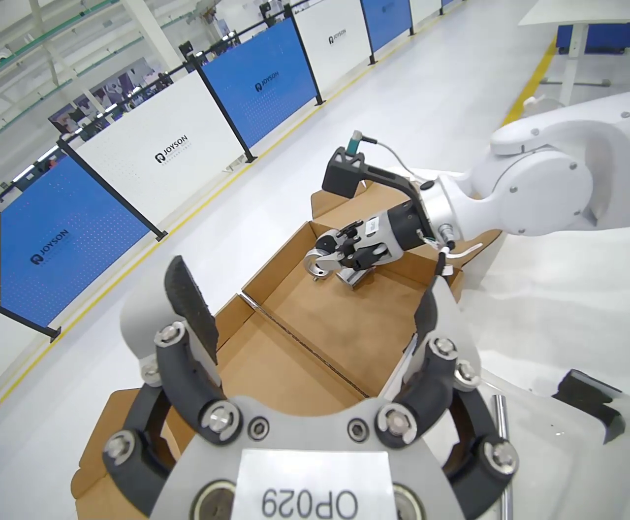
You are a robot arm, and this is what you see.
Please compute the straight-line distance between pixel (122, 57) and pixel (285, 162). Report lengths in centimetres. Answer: 301.1
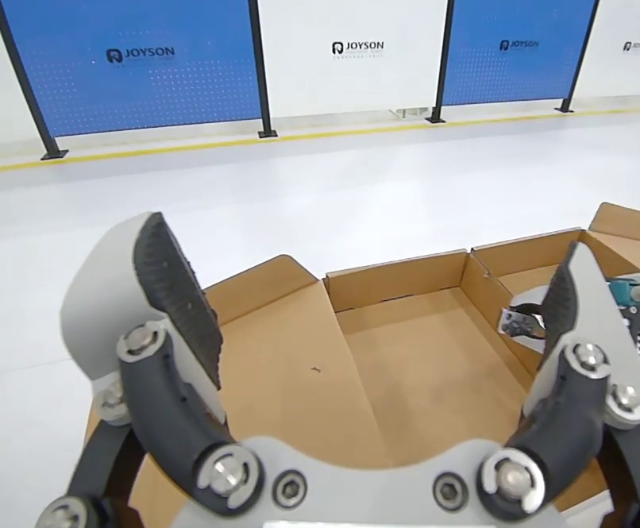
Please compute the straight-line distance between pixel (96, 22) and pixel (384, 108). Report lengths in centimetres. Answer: 203.1
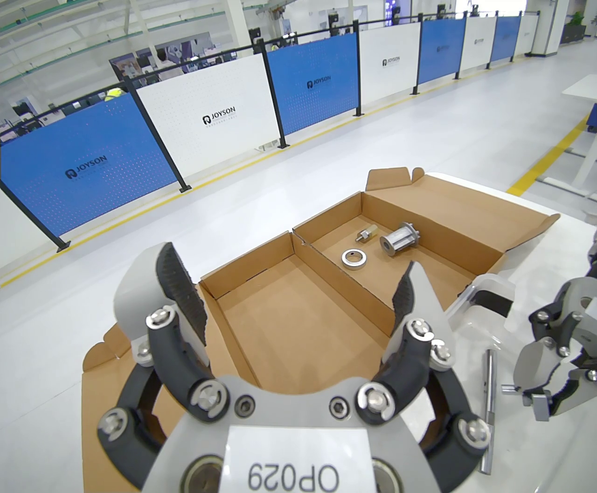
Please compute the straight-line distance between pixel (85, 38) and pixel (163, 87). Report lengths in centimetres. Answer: 226.8
